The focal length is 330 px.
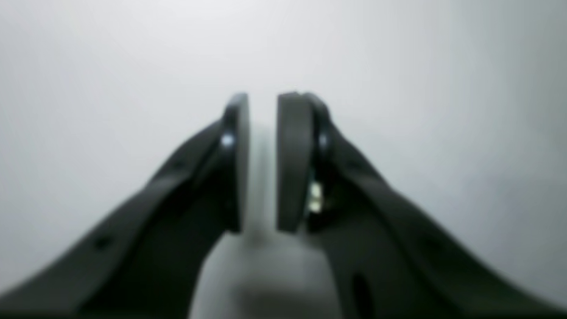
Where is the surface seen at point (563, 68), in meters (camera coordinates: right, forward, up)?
(0.111, 0.133, 0.036)

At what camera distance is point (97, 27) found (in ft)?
0.387

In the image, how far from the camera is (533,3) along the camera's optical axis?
0.125 meters

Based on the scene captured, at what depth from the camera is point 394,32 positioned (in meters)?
0.126

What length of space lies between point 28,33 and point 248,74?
8.4cm

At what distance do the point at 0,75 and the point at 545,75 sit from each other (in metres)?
0.213

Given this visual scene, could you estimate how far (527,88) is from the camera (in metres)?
0.134

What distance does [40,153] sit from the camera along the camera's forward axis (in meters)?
0.129

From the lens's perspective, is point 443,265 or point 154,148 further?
point 154,148

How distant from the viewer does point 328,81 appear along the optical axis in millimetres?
129

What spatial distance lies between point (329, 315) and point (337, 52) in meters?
0.116

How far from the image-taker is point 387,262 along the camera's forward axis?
0.220 feet

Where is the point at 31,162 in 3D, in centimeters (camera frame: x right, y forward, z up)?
(-10.2, 13.0, -0.1)

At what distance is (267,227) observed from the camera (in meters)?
0.144

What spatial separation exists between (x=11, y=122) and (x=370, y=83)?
5.61 inches

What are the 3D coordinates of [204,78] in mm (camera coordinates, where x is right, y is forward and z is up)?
(-31, 126, 32)

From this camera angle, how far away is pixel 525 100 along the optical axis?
0.135 meters

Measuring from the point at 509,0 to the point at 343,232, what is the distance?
4.43 inches

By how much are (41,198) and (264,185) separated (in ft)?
0.304

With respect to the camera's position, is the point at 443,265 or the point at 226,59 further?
the point at 226,59
